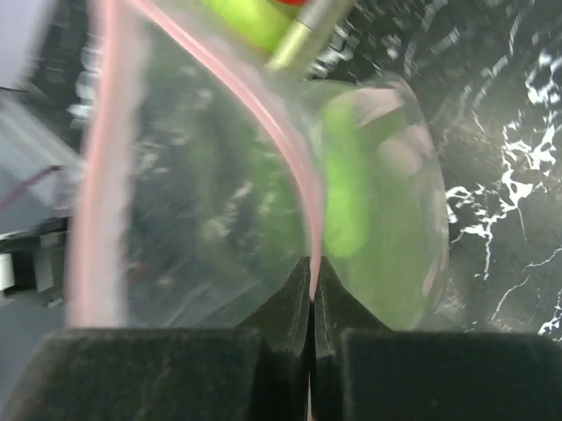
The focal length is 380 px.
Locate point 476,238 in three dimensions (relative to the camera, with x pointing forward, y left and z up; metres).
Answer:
(0.339, -0.183, -0.026)

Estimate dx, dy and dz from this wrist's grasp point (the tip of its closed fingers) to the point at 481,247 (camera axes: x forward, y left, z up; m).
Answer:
(0.190, -0.175, -0.014)

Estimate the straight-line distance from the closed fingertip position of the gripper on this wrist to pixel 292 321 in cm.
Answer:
6.4

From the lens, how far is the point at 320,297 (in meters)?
0.102

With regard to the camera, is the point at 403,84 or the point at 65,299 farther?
the point at 65,299

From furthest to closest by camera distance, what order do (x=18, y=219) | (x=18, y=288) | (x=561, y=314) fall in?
(x=18, y=219), (x=18, y=288), (x=561, y=314)

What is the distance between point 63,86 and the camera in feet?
1.783

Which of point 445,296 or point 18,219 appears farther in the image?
point 18,219

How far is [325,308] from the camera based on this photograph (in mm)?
94

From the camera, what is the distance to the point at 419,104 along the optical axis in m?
0.350

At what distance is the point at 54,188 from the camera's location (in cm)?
57.4

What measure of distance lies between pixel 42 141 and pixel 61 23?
16.3 centimetres

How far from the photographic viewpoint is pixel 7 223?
2.054ft

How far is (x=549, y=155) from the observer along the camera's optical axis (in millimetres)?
308

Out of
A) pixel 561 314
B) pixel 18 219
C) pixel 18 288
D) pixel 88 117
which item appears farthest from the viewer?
pixel 18 219

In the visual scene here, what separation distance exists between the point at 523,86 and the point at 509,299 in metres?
0.192

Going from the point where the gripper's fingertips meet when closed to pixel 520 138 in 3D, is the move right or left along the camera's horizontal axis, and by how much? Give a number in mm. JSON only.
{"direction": "right", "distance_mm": 199}

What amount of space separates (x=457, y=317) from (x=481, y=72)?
0.757 ft

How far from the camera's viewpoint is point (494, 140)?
32.5 centimetres

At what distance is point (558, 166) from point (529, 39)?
4.43 inches

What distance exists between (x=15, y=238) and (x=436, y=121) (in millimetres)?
417

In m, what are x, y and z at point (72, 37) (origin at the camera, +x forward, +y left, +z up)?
(0.527, 0.273, 0.228)

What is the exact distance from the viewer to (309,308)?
96 mm

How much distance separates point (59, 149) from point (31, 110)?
76mm

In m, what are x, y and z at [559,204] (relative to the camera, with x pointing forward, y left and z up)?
(0.308, -0.243, 0.005)

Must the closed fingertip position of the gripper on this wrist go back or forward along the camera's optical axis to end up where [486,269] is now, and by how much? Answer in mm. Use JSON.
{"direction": "forward", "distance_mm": 190}

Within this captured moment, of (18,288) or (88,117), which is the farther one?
(88,117)
